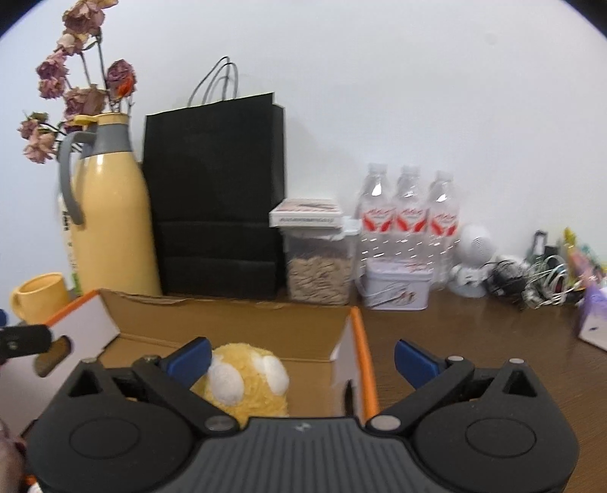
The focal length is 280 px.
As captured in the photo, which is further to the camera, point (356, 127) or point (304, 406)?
point (356, 127)

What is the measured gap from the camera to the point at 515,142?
1.362 feet

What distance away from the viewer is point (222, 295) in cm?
45.8

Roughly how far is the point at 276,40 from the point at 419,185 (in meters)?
0.397

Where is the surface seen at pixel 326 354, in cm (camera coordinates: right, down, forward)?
(2.3, 8.7, 29.4)

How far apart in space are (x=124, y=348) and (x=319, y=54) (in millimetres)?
577

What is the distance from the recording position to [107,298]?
0.971ft

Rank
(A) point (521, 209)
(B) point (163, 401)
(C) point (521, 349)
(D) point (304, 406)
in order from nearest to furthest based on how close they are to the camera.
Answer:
1. (B) point (163, 401)
2. (D) point (304, 406)
3. (C) point (521, 349)
4. (A) point (521, 209)

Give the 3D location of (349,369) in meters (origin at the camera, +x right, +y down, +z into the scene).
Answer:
(0.037, 0.078, 0.220)

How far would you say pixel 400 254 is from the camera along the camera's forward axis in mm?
472

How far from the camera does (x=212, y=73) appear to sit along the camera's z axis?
17.14 inches

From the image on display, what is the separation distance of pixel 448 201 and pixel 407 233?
0.100 meters

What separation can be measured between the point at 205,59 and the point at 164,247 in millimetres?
395

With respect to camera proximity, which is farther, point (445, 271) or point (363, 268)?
point (445, 271)

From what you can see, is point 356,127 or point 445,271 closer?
point 356,127

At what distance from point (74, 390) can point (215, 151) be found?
40.9 centimetres

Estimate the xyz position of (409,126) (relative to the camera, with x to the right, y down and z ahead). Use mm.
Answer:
(193, -272, 443)

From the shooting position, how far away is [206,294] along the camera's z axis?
463mm

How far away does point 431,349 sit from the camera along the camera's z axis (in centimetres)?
31.8

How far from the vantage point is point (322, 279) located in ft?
1.379

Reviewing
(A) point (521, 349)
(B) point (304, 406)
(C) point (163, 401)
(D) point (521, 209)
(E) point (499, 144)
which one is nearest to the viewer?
(C) point (163, 401)

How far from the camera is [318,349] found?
29.1cm

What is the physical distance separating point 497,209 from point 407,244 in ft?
0.771
